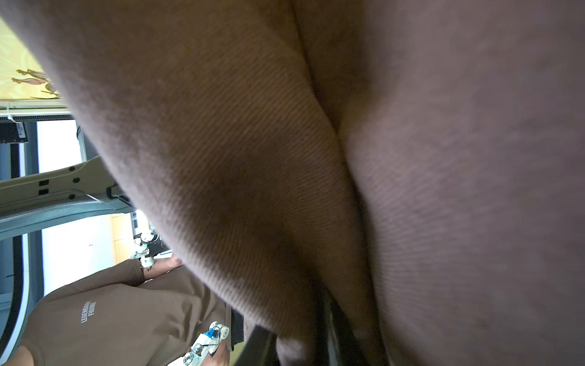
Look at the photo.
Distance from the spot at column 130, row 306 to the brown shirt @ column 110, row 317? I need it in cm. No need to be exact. 6cm
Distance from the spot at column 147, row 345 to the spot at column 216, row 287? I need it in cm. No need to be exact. 100cm
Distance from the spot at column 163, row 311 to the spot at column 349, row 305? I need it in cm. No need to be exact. 100cm
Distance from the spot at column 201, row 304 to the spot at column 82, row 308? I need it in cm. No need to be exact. 40cm
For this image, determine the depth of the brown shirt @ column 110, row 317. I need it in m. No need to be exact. 0.75m
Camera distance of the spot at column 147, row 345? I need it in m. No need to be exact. 0.75m
